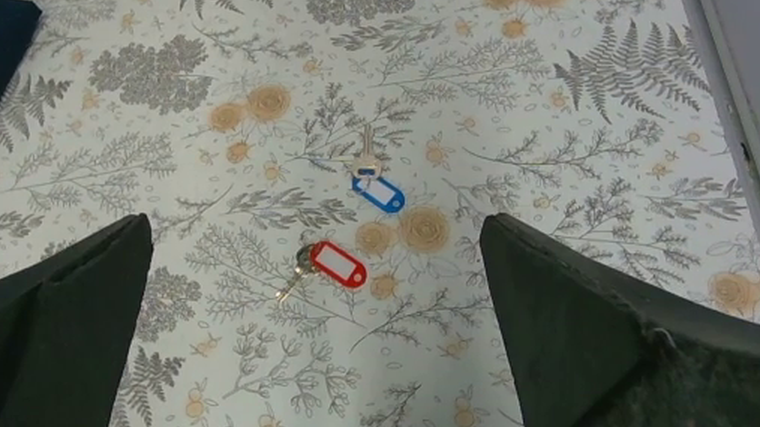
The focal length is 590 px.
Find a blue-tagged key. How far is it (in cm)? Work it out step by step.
Pixel: (377, 191)
Edges: (362, 179), (402, 208)
Size in the image = √((402 − 362)² + (208 − 179)²) = 49 px
Physical size ≈ 4.1 cm
Distance = focal length × physical size / size in the image = 590 × 4.1 / 49 = 49.4 cm
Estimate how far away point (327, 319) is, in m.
0.448
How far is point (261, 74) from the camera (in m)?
0.554
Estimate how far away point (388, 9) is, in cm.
56.7
